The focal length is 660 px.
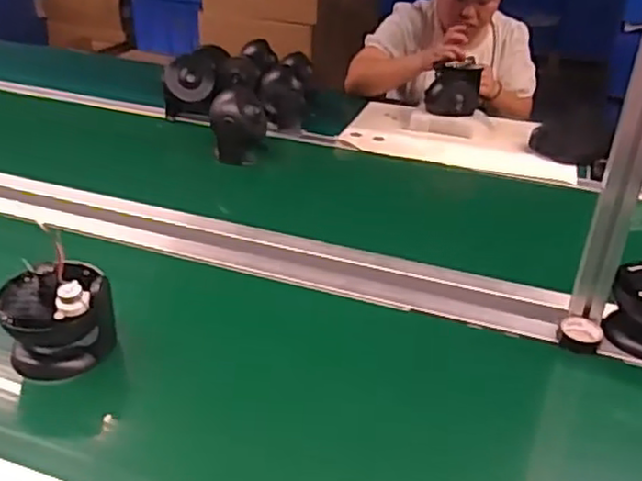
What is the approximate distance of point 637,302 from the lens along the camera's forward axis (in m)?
0.783

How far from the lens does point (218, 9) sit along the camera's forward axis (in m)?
2.653

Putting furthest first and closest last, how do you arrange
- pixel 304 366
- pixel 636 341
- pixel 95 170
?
pixel 95 170 > pixel 304 366 > pixel 636 341

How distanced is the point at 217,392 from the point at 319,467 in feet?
0.549

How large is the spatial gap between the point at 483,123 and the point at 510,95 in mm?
293

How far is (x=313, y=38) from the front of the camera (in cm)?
265.7

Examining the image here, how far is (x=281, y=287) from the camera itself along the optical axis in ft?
3.013

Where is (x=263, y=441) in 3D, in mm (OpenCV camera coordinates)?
(-76, 265, 879)

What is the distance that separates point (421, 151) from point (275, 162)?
34.6 centimetres

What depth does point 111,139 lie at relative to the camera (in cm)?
155.1

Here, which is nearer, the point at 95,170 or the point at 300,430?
the point at 300,430

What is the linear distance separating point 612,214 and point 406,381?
0.326m

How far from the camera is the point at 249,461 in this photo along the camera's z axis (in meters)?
0.872

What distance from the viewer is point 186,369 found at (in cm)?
89.6

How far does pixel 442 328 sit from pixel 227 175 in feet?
2.583

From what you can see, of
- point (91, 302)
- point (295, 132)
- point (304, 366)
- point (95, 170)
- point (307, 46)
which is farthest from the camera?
point (307, 46)

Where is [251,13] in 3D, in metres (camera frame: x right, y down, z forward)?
(-0.273, -0.889, 2.608)

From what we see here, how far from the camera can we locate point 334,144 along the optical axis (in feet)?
4.608

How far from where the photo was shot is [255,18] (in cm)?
261.5

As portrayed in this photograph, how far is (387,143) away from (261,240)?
0.458m

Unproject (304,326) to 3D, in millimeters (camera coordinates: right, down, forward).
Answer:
(-23, 117, 910)

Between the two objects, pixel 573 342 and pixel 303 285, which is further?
pixel 303 285
